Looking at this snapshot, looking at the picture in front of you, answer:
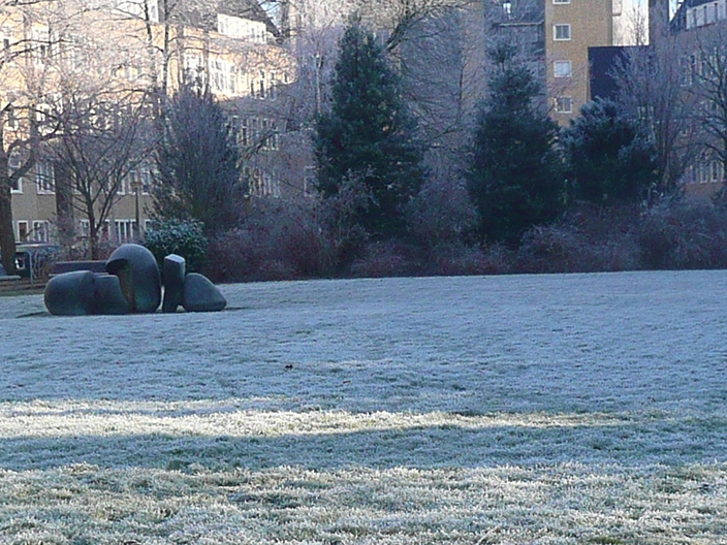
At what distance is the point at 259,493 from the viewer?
25.2 feet

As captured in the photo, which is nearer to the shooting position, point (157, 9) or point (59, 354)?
point (59, 354)

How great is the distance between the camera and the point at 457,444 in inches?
363

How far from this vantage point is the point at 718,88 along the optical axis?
53710mm

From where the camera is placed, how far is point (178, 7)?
56.5 m

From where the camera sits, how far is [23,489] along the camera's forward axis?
7961 millimetres

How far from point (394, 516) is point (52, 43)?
1712 inches

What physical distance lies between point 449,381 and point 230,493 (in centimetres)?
551

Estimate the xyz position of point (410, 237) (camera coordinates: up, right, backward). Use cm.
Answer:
(104, 145, -4078)

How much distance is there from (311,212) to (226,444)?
30287 mm

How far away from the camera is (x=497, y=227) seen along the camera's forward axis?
40.3 m

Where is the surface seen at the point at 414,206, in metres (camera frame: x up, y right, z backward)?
(2.01, 1.60, -41.31)

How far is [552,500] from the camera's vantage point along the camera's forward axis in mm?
7287

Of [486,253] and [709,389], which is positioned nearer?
[709,389]

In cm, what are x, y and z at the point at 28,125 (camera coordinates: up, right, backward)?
(512, -1172, -4733)

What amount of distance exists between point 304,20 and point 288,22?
8.18 feet

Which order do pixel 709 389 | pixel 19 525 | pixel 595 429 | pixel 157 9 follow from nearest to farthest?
1. pixel 19 525
2. pixel 595 429
3. pixel 709 389
4. pixel 157 9

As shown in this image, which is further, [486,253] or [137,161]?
[137,161]

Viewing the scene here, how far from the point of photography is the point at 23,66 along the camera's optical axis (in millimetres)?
48412

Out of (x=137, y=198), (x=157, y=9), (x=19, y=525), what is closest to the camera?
(x=19, y=525)

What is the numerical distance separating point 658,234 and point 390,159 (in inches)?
336

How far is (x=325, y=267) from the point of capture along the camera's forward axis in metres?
38.4

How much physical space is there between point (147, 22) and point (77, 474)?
48720 mm
